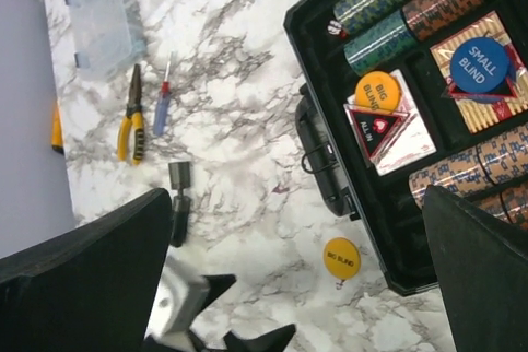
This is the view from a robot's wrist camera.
Question: tcp to the yellow disc near [340, 255] along the approach axis, how far
Answer in a sentence.
Answer: Along the gripper's pointing direction, the yellow disc near [340, 255] lies ahead of the fingertips by 136 mm.

Question: hmm, the yellow disc near [340, 255]... left of my hand or right? Answer in a sentence.
Answer: From the hand's current position, the yellow disc near [340, 255] is to the right.

Question: Along the tool's pointing axis, how far past the tip is the blue disc near [479, 67]? Answer in a sentence.
Answer: Only counting the approach direction, the blue disc near [479, 67] is forward of the fingertip plane by 200 mm.

Question: The blue disc near [479, 67] right of the gripper?
Answer: Yes.

